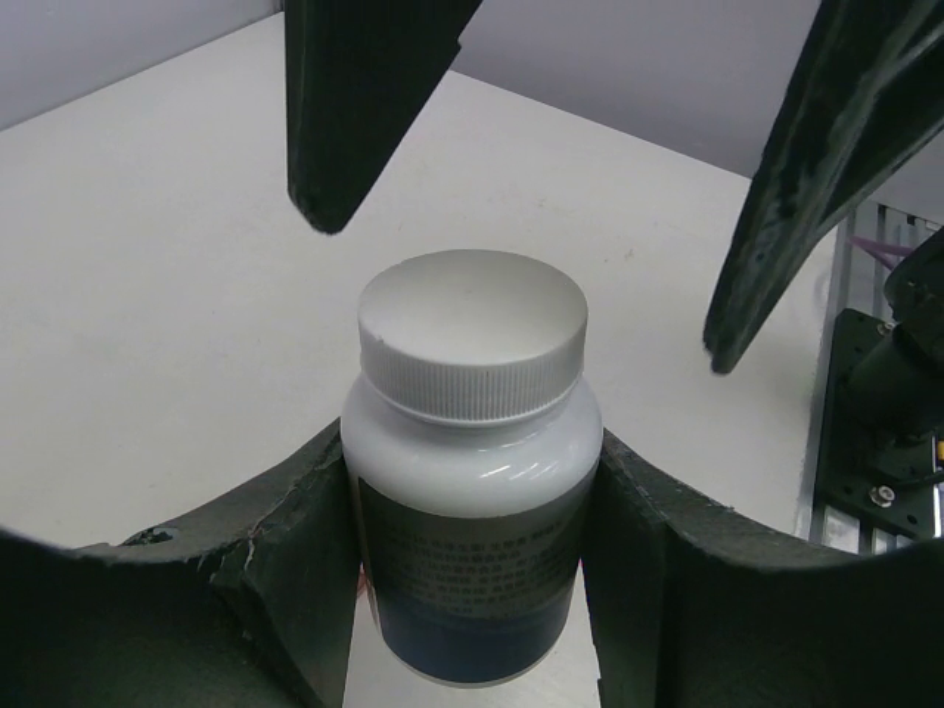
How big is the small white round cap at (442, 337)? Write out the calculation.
True size: about 3.6 cm
Edges: (360, 337), (584, 337)
Size in pixels = 584 - 360 = 224 px
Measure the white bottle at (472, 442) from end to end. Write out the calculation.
True size: about 8.8 cm
Edges: (448, 251), (503, 678)
Size in pixels = sqrt((503 - 448)^2 + (678 - 251)^2) = 431 px
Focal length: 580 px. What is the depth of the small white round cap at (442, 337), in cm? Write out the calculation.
Distance = focal length * true size / size in pixels = 580 * 3.6 / 224 = 9.3 cm
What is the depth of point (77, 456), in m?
0.323
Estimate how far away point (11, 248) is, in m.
0.418
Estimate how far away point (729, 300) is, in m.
0.076
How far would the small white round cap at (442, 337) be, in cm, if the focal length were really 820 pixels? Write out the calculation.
Distance = focal length * true size / size in pixels = 820 * 3.6 / 224 = 13.2 cm
